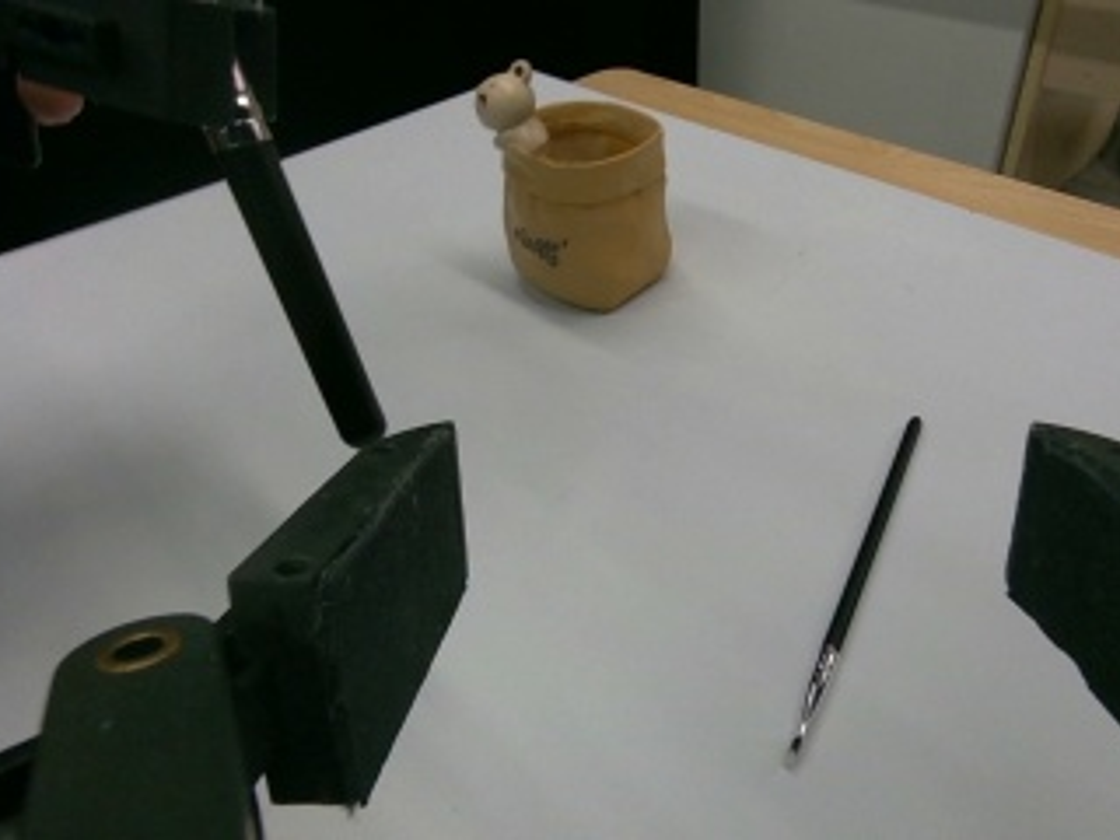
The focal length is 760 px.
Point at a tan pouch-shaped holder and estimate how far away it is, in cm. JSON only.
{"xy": [586, 208], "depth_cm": 33.7}
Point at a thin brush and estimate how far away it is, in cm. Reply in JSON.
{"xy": [859, 586], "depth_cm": 24.8}
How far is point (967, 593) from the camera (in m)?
0.248
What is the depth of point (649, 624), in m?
0.244
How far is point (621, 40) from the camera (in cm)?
140.8
